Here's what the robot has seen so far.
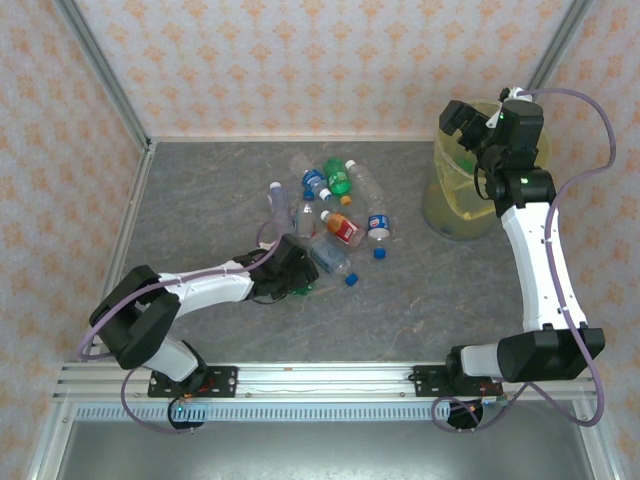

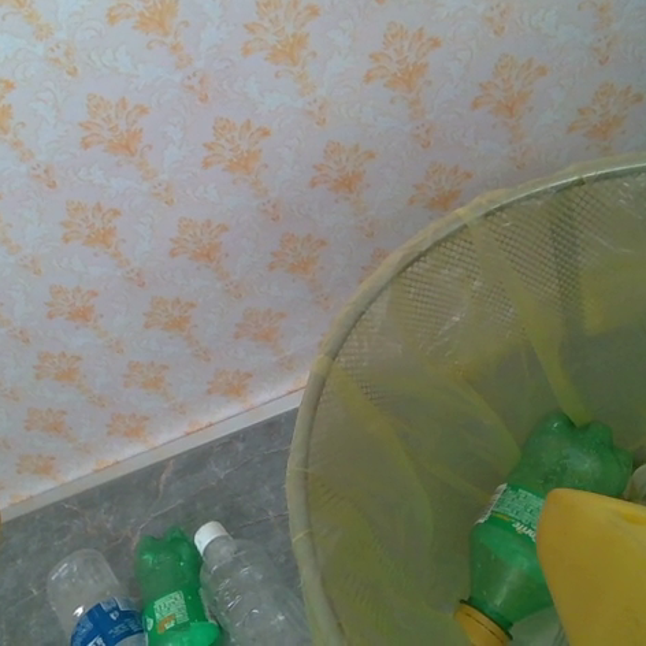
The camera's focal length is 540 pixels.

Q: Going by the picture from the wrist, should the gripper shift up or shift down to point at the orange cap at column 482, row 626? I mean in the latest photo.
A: down
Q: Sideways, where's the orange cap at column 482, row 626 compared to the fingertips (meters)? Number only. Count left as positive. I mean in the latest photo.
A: -0.121
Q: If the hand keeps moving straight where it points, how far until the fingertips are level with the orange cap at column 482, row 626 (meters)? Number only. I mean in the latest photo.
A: 0.124
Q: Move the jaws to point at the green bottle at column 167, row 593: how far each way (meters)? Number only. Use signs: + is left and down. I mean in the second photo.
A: [0.088, 0.349]
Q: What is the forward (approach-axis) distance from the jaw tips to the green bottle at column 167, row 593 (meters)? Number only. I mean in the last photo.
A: 0.240
